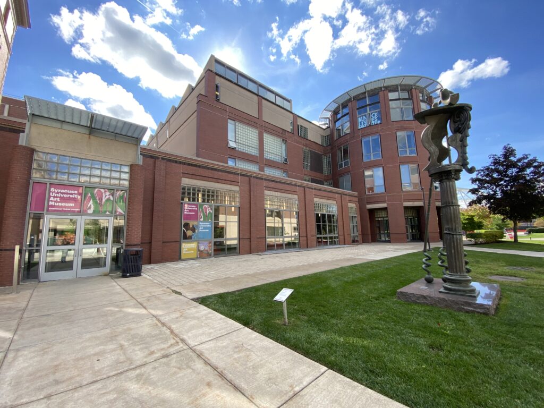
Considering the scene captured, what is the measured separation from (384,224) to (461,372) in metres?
30.7

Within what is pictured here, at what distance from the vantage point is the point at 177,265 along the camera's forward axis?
1205 cm

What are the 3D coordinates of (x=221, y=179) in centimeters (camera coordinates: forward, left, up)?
(1645, 354, 174)

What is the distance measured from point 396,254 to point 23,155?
19.9 meters

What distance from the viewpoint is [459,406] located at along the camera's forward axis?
215 cm

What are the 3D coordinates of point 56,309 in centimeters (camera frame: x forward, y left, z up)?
(538, 496, -244)

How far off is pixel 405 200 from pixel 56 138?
31.4 meters

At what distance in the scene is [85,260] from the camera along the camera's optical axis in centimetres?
947

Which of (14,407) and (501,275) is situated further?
(501,275)

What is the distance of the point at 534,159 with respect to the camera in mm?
22453

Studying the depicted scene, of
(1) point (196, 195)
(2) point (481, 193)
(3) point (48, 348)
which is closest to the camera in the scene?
(3) point (48, 348)

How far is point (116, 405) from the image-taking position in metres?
2.33

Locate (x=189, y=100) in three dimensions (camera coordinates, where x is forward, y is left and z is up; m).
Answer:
(24.89, 8.75, 11.07)

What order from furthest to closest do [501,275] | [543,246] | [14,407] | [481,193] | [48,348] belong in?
[481,193] → [543,246] → [501,275] → [48,348] → [14,407]

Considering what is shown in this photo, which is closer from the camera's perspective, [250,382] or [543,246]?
[250,382]

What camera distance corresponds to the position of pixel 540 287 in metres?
6.32

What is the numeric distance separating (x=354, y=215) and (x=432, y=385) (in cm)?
2836

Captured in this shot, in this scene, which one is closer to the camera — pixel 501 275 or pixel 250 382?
pixel 250 382

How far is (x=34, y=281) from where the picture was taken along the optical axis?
27.6 ft

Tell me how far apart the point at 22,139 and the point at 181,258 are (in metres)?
8.56

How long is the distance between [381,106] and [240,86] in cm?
1857

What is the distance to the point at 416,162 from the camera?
28.6m

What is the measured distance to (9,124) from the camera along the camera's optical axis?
8.87m
